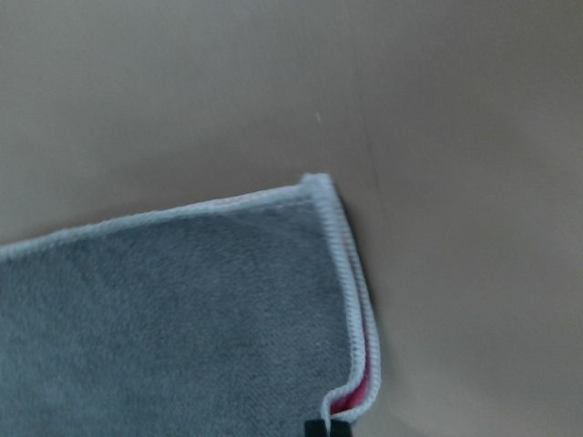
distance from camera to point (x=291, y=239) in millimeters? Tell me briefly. In camera coordinates, point (x=291, y=239) has a depth of 179 mm.
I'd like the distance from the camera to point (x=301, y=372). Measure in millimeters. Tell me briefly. From where the picture was taken, point (x=301, y=372) is about 184 mm away.
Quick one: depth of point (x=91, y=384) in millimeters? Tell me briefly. Relative to the camera, point (x=91, y=384) sits at a depth of 205 mm.
